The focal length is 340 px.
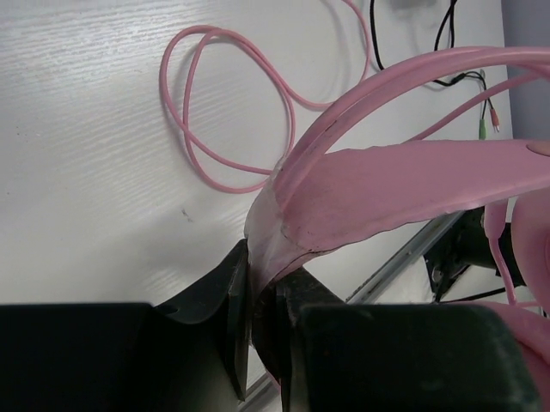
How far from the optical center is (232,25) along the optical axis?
283mm

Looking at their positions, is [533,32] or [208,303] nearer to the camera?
[208,303]

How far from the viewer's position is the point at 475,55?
0.105 metres

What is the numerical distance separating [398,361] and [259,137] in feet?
0.960

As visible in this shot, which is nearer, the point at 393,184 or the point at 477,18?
the point at 393,184

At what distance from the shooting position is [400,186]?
0.343 ft

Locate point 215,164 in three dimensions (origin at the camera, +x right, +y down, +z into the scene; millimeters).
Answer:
(-53, -40, 287)

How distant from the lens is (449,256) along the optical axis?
1.758 feet

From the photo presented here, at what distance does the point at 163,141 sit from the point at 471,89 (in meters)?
0.518

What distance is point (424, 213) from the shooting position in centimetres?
9.8

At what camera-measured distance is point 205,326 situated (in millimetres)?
57

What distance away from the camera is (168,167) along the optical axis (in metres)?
0.263

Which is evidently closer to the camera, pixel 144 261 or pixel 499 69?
pixel 144 261

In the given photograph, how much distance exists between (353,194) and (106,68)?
21.1 centimetres

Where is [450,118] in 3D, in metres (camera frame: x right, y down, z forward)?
(0.259, -0.139, 0.499)

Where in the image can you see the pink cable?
(186, 127)

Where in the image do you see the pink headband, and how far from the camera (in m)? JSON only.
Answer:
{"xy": [387, 184], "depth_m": 0.106}

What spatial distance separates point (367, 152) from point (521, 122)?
2.357 ft

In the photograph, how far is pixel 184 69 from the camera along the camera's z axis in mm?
263
